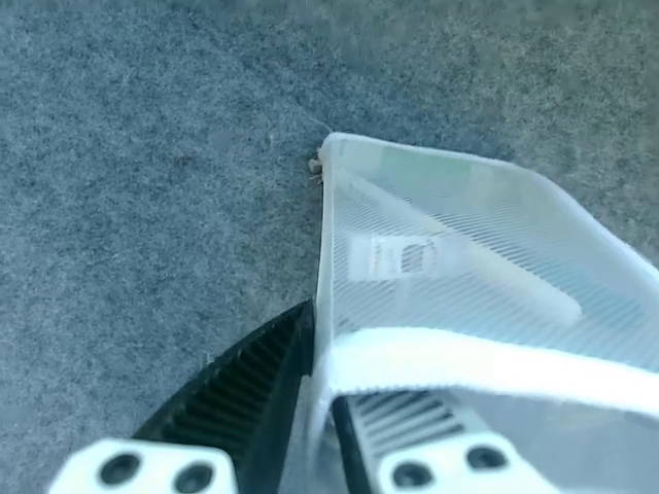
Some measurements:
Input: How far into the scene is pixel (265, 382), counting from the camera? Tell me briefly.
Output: Looking through the camera, pixel (265, 382) is about 10.0 cm away.
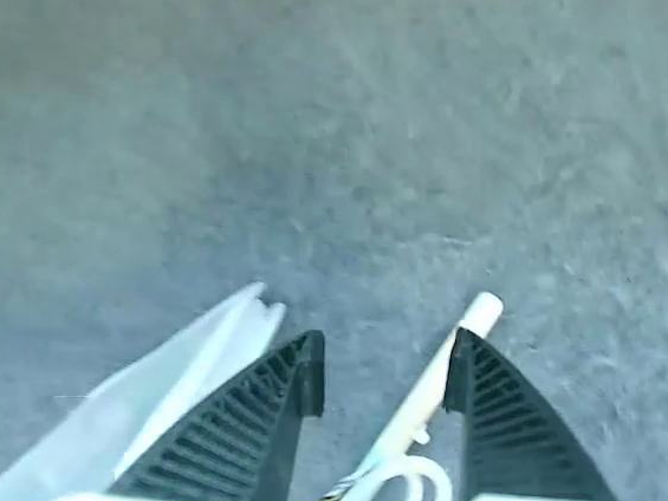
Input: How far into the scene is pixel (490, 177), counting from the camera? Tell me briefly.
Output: Looking through the camera, pixel (490, 177) is about 22.1 cm away.
